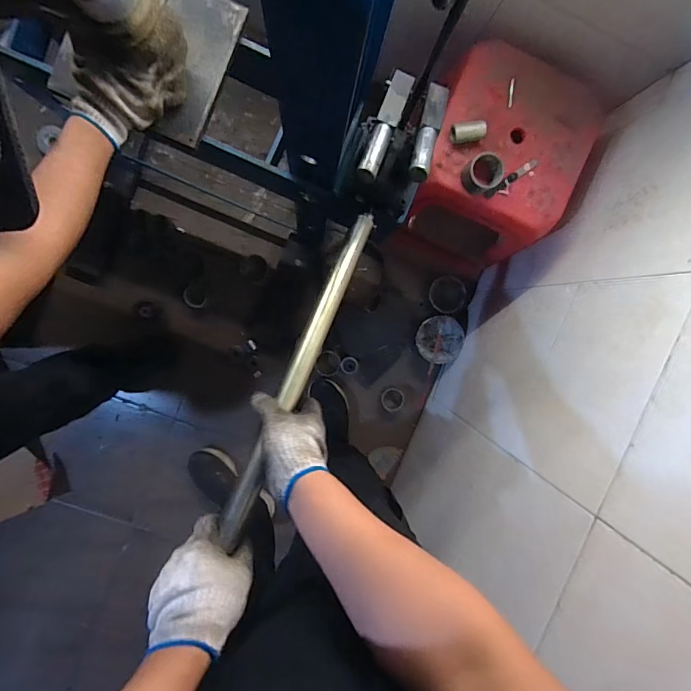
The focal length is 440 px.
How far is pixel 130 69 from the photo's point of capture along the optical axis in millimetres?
504

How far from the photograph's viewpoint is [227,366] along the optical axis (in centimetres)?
118.3

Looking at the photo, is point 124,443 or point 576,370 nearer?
point 576,370

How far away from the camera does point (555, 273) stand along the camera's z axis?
2.758 feet

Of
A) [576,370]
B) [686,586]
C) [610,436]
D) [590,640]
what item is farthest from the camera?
[576,370]

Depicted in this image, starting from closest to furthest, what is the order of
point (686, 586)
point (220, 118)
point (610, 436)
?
point (686, 586)
point (610, 436)
point (220, 118)

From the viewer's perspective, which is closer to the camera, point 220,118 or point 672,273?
point 672,273

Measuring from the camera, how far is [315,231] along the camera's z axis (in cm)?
102.6

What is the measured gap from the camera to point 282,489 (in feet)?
1.488

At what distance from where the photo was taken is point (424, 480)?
1.056 metres

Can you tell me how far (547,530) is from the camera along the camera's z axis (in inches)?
23.48

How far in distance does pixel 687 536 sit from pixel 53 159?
0.765m

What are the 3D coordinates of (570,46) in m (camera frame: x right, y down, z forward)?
(0.381, -0.506, 0.742)

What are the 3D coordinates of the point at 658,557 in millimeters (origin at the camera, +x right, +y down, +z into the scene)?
(316, 214, 442)

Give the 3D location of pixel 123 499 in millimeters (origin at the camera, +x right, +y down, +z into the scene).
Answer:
(-611, 424, 1206)

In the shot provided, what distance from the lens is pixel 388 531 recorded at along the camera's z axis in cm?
41.1

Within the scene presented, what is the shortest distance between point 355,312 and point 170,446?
62.5 centimetres

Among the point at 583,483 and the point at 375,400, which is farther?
the point at 375,400

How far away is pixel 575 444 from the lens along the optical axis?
2.017ft

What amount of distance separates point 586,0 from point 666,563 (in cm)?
80.3

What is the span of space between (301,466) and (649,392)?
0.424m

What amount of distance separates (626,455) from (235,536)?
468 millimetres

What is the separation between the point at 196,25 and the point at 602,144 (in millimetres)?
729
